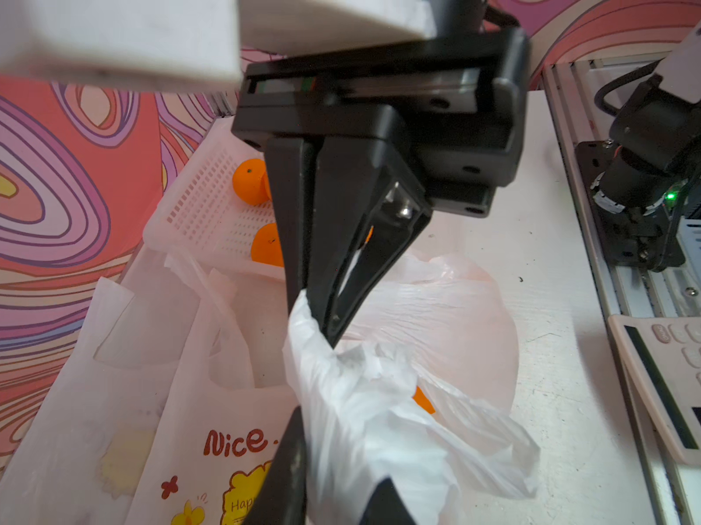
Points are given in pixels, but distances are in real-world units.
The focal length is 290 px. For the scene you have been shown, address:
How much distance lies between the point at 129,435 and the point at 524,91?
0.49 metres

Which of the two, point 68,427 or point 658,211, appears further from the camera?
point 658,211

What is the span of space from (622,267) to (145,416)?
615 millimetres

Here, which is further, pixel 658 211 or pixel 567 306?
pixel 658 211

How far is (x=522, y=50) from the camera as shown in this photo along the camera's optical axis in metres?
0.07

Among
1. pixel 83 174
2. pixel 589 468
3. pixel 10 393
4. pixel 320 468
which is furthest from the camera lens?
pixel 83 174

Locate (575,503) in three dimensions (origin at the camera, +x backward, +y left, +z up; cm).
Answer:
(-28.0, -19.5, -19.9)

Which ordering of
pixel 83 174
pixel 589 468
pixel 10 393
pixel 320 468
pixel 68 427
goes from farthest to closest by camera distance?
pixel 83 174 → pixel 10 393 → pixel 68 427 → pixel 589 468 → pixel 320 468

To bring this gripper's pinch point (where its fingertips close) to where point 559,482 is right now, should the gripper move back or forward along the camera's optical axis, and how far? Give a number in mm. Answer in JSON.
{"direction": "forward", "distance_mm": 192}

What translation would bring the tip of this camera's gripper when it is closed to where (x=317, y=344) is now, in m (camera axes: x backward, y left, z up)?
(-0.001, 0.003, 0.024)

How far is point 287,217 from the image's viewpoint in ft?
0.36

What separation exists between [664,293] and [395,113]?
435mm

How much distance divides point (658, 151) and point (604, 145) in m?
0.15

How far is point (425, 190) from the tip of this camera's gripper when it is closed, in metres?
0.09

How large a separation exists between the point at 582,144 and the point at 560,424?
378 mm

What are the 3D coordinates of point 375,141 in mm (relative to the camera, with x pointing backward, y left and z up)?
(-86, -7, 33)

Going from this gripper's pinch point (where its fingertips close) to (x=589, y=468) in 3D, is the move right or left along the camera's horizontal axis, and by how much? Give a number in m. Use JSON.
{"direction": "right", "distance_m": 0.224}

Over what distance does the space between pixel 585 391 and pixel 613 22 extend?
572 millimetres

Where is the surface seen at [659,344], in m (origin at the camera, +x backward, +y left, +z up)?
(-0.310, -0.293, -0.073)

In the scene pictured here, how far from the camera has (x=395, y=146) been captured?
0.298 ft

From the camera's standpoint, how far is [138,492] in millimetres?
318

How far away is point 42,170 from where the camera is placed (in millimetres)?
403

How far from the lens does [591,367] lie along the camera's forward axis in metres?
0.33

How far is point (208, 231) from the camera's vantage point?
47.3 cm

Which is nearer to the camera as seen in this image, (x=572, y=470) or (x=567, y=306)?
(x=572, y=470)

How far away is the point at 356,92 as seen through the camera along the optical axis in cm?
9.3

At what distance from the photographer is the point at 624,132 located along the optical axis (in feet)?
1.12
